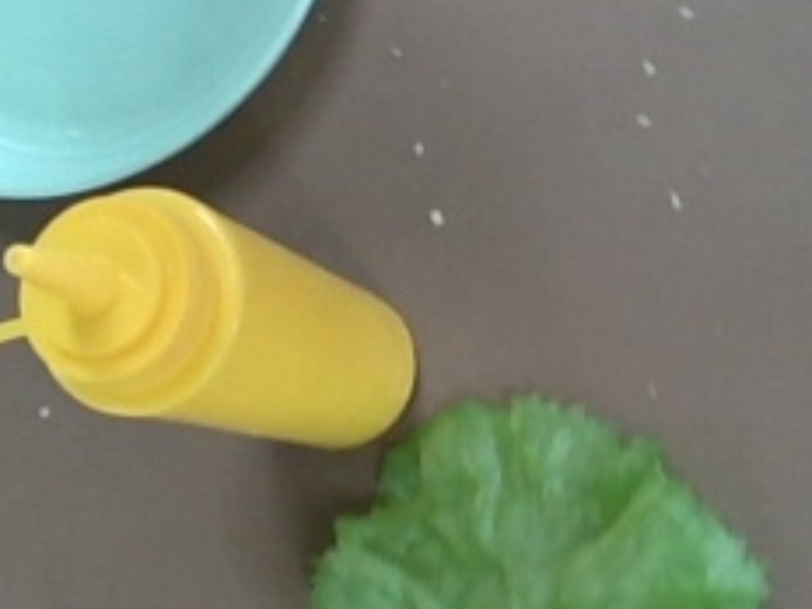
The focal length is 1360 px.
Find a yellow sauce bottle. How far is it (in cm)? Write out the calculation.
Location: (229, 323)
Edges: (109, 415), (115, 195)
Span in the image = √((115 − 109)² + (415 − 195)²) = 220 px
Physical span ≈ 4.5 cm
Distance from the camera = focal length × physical span ÷ span in the image = 1360 × 4.5 ÷ 220 = 27.8 cm
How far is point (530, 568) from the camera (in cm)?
37.0
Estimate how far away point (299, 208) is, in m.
0.425
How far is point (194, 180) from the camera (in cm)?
43.9
